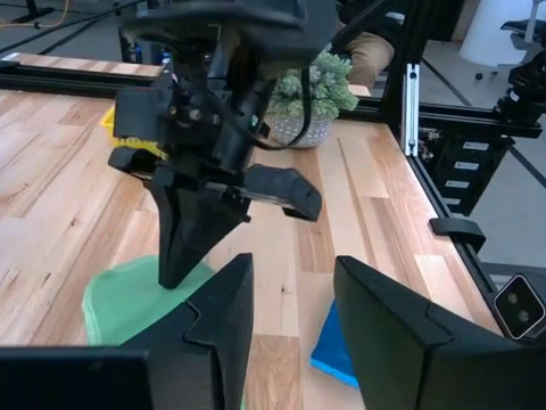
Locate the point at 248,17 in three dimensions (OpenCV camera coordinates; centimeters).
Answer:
(-1.4, -10.6, 20.8)

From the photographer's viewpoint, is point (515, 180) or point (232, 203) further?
point (515, 180)

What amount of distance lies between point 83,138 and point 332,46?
410mm

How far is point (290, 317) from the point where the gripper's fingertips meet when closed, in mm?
238

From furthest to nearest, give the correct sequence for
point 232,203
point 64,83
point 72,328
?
point 64,83, point 72,328, point 232,203

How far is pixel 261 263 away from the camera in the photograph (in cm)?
38.3

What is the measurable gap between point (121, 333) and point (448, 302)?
30.2 centimetres

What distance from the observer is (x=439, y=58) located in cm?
458.9

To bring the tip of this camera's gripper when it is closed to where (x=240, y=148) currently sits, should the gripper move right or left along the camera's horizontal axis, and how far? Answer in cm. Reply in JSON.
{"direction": "left", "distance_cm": 3.0}

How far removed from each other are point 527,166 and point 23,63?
10.018 ft

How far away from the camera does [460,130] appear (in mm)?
717

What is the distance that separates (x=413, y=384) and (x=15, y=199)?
1.596 feet

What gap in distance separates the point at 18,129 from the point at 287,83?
0.416 m

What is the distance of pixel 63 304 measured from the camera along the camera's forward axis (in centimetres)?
31.7

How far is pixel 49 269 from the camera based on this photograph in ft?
1.136

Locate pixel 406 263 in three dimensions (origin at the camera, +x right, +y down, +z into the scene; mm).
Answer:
(146, 64, 405)

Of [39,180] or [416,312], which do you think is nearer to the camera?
[416,312]

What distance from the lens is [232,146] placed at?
0.833ft

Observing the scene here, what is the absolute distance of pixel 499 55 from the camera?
4527mm

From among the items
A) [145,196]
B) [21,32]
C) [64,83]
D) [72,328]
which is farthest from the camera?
[21,32]

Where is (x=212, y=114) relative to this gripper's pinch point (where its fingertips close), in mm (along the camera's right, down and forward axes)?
(-48, -80, 133)

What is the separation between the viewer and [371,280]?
8.6cm

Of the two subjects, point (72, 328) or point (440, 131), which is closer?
point (72, 328)

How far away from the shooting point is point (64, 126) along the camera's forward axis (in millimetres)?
572

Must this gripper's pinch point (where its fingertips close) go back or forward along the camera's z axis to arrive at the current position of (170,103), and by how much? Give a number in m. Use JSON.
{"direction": "forward", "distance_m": 0.111}

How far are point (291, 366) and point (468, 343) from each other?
10.34 inches

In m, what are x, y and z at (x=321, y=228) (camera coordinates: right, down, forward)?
(0.057, 0.028, 0.439)
